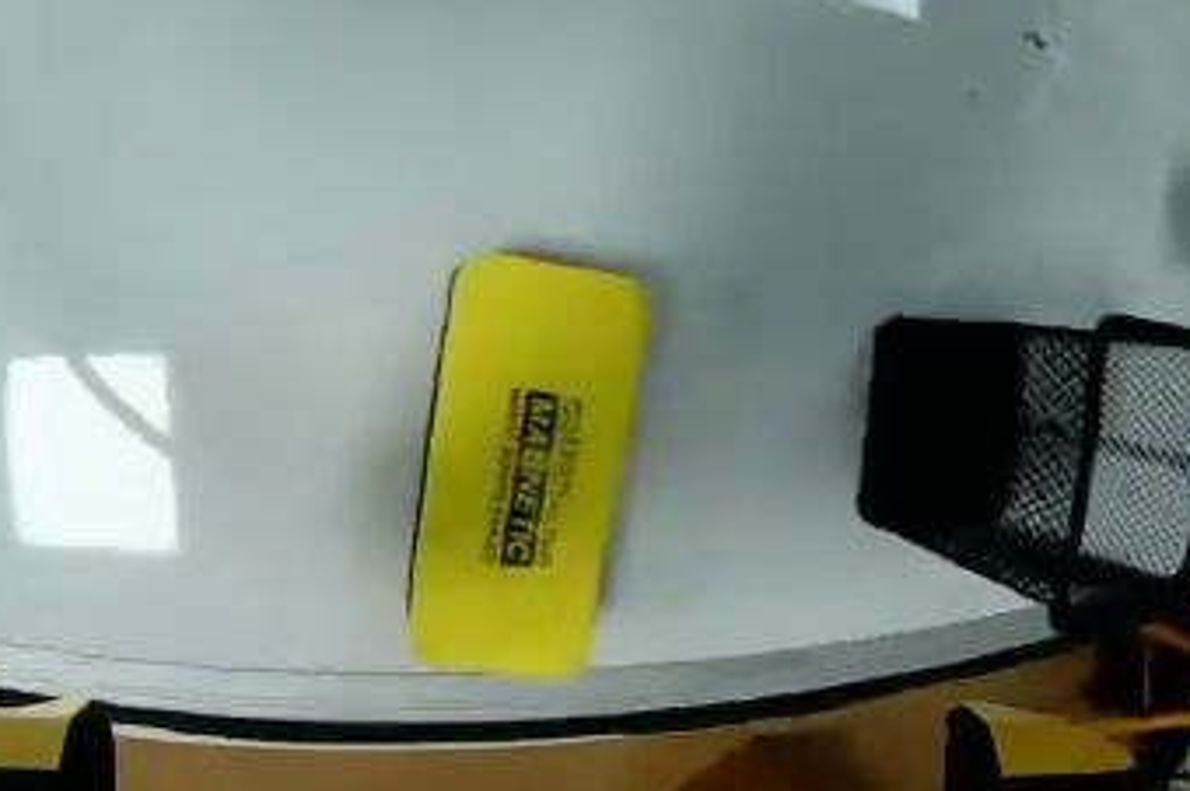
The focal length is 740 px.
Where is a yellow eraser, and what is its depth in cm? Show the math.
Position in the image: (537, 379)
Opposite edges: (496, 671), (554, 262)
Size in the image = √((554 − 496)² + (671 − 262)²) = 413 px
Physical size ≈ 10.8 cm
Depth = focal length × physical size ÷ size in the image = 740 × 10.8 ÷ 413 = 19.4 cm
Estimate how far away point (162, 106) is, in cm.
18.1
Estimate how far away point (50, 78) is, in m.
0.17
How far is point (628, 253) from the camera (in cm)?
20.8
